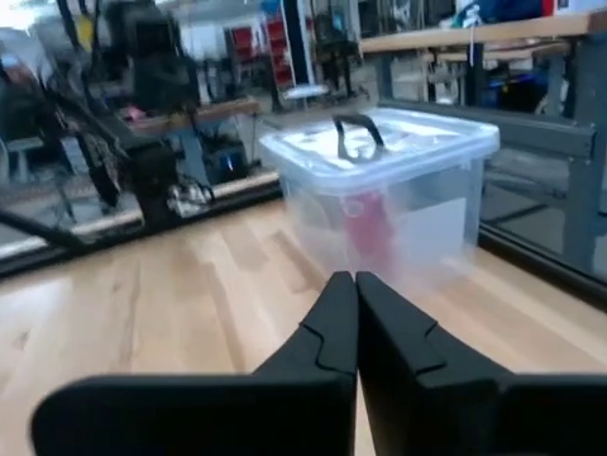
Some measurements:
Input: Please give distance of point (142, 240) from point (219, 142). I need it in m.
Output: 2.113 m
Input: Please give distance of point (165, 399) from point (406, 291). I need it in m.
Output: 0.410 m
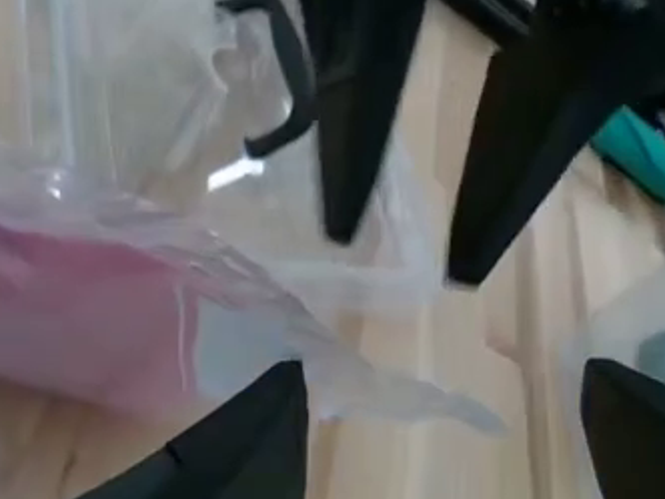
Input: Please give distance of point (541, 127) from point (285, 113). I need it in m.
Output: 0.205 m
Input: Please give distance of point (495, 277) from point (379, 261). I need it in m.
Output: 0.086 m
